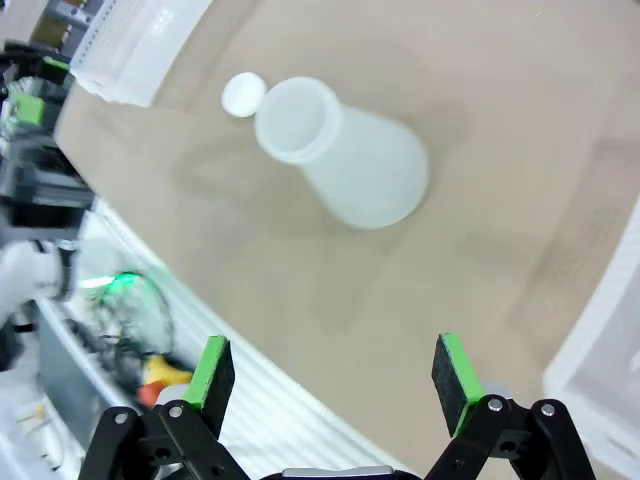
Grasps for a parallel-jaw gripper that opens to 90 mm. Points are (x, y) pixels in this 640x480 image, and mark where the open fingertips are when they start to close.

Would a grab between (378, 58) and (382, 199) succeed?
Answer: No

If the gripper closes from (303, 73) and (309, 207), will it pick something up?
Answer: Yes

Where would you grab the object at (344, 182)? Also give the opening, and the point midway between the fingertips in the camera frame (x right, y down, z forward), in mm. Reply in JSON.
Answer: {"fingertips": [[303, 190], [344, 83]], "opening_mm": 70, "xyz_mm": [2, -64, 209]}

